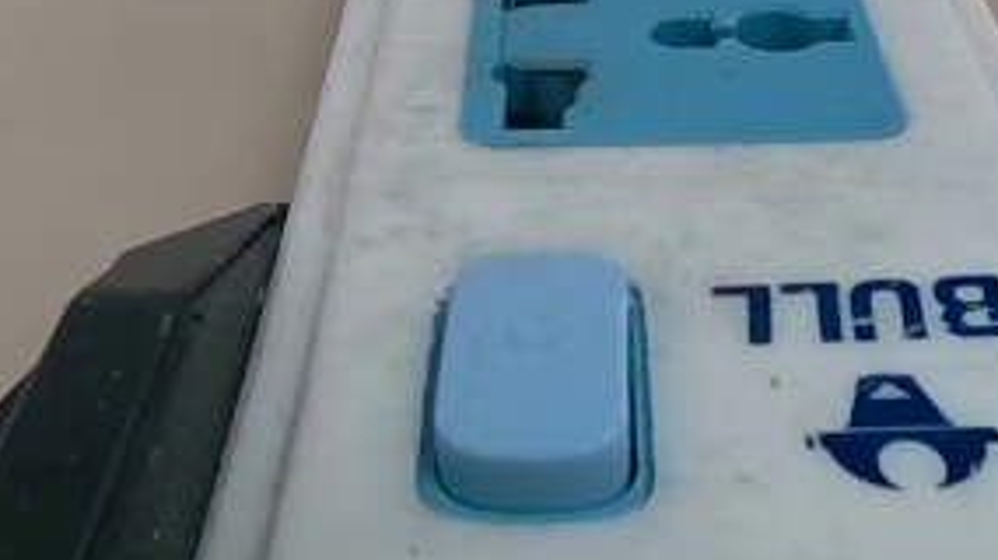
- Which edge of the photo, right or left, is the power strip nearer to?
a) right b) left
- a
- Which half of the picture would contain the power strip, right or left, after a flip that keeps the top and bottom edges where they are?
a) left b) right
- a
